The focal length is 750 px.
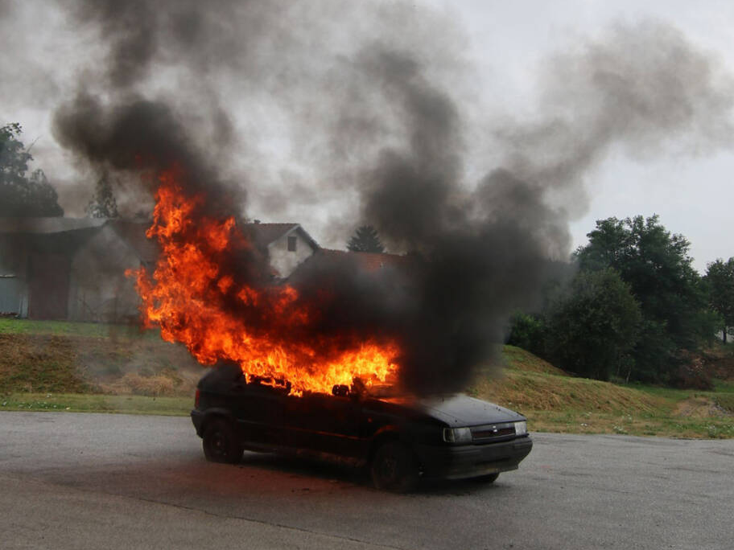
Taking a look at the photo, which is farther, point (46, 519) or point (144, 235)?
point (144, 235)

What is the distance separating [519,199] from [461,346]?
2.54 meters

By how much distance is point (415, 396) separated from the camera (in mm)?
9504

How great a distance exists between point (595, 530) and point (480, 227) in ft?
17.1

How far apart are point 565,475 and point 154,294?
6.59m

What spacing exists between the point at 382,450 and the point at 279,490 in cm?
129

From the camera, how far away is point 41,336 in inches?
898

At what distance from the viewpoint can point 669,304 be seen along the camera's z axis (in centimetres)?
5242

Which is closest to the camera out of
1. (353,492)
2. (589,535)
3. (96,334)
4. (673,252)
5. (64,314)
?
(589,535)

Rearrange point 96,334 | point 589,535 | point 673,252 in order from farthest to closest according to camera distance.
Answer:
point 673,252 → point 96,334 → point 589,535

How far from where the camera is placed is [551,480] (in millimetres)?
9999

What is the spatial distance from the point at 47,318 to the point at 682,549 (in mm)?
16465

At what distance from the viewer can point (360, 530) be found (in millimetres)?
7035

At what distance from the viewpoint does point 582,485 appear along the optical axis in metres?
9.70

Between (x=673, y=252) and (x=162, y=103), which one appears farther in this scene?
(x=673, y=252)

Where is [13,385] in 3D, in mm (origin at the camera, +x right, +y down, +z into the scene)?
(-9783, 3062, 20950)

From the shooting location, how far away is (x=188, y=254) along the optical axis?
1093cm

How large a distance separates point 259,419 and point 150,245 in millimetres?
3516

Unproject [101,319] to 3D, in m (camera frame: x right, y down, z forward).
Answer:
(-5.60, 0.94, 15.90)

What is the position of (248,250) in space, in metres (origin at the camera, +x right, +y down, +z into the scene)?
(-1.72, -0.36, 10.94)

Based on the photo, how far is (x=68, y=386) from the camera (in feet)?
70.2

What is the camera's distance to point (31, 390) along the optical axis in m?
20.8
